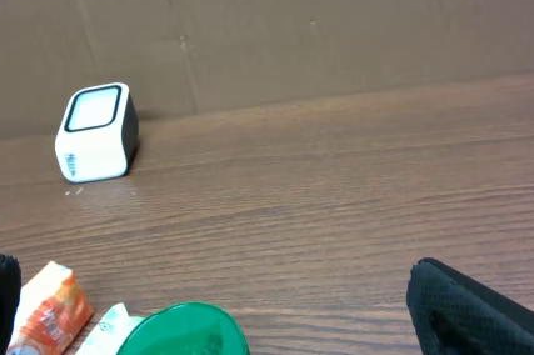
end effector tip to the orange packet distance: 246 mm.
